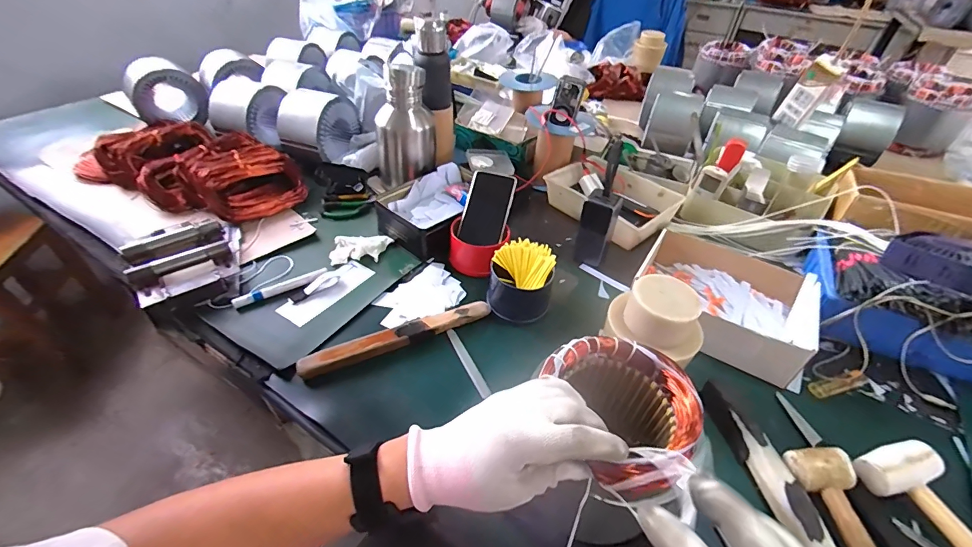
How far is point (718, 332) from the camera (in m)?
0.621
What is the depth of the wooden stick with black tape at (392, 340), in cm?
60.0
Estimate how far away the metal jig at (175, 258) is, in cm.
67.8
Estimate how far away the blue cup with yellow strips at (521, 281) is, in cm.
66.2
